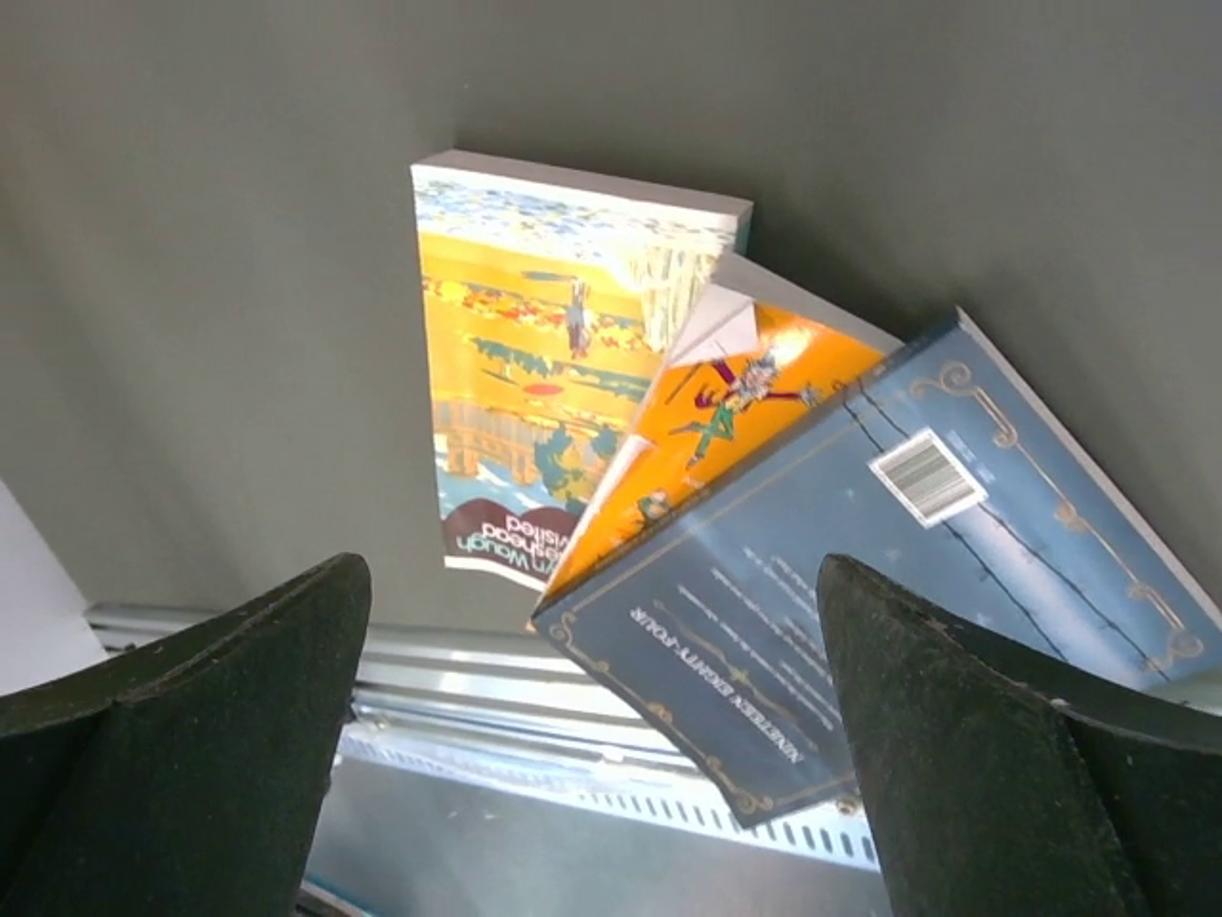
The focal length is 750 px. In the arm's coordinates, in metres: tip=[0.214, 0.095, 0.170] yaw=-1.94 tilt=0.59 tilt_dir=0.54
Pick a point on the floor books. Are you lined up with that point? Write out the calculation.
Floor books: at (821, 516)
Going straight down, the gripper lands at: (772, 364)
Error right in the picture ≈ 0.024 m
Error up in the picture ≈ -0.052 m
Picture right, in the arm's axes = (cos(yaw), sin(yaw)) = (cos(-1.94), sin(-1.94)) = (-0.361, -0.933)
Picture up, in the arm's axes = (-sin(yaw), cos(yaw)) = (0.933, -0.361)
Move = error right × picture right + error up × picture up = 0.024 × (-0.361, -0.933) + (-0.052) × (0.933, -0.361) = (-0.057, -0.004) m
New position = tip + move = (0.214, 0.095) + (-0.057, -0.004) = (0.157, 0.091) m
Distance to move = √((-0.057)² + (-0.004)²) = 0.057 m
Lined up (within 0.02 m)? 0.057 ≥ 0.02, so no
